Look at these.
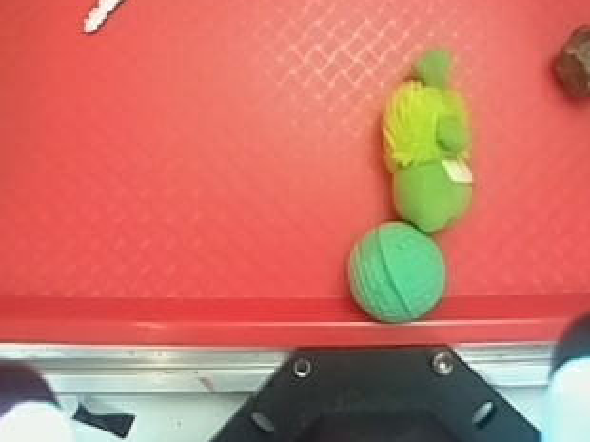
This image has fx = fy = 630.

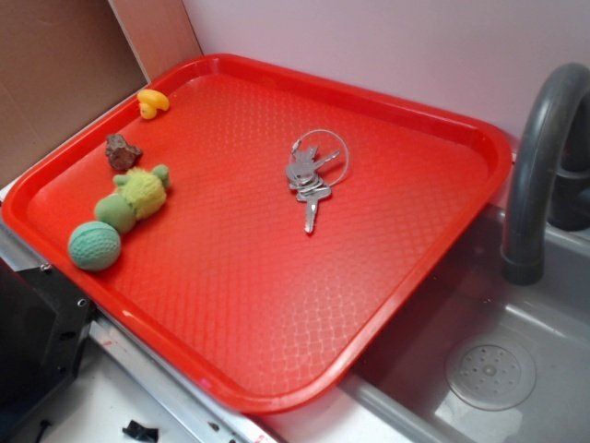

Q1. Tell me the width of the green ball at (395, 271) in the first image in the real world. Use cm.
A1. The green ball at (395, 271) in the first image has a width of 3.9 cm.

